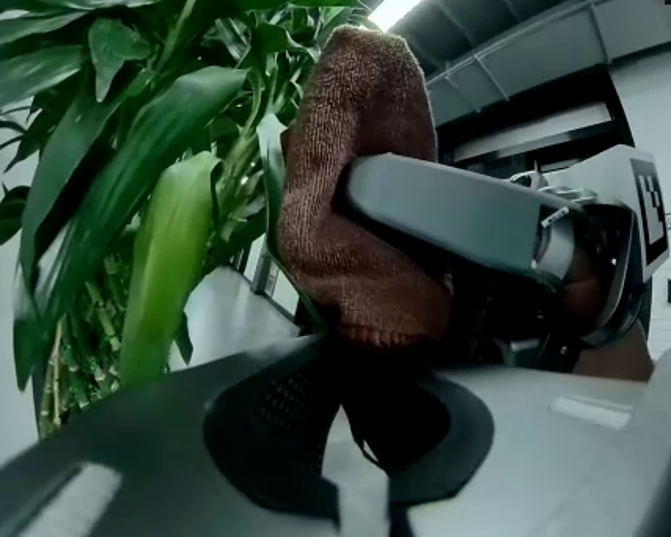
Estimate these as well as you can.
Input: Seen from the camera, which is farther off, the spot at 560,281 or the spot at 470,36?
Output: the spot at 470,36
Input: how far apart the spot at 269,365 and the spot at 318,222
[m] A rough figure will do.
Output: around 0.05 m
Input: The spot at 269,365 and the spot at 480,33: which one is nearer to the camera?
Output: the spot at 269,365
